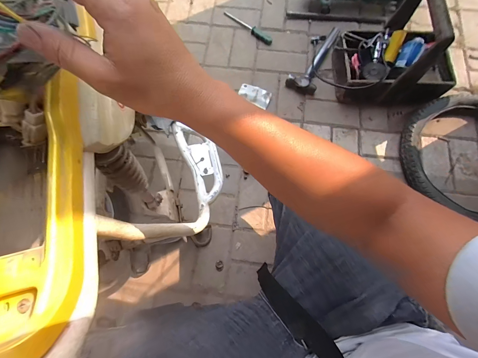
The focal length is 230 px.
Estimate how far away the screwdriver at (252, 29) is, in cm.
93.3
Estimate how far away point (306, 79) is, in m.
0.855
